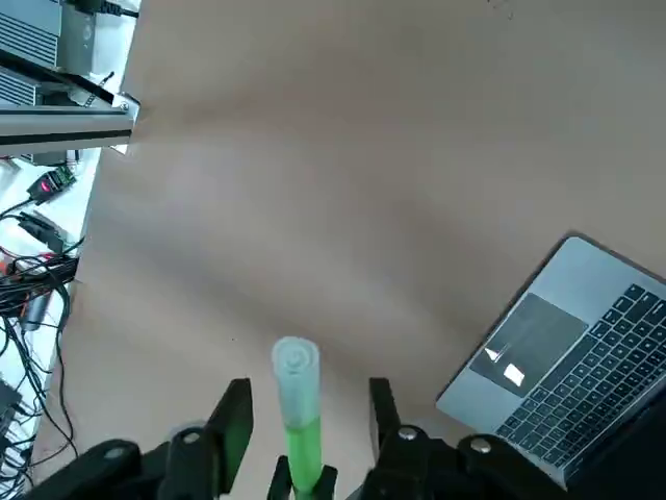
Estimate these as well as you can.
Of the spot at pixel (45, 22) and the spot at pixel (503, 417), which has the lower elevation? the spot at pixel (503, 417)
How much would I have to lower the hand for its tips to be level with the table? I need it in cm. about 39.0cm
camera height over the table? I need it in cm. about 51.3cm
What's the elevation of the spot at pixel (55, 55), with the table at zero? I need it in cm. about 5.3cm
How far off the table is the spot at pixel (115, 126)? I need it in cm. about 4.0cm
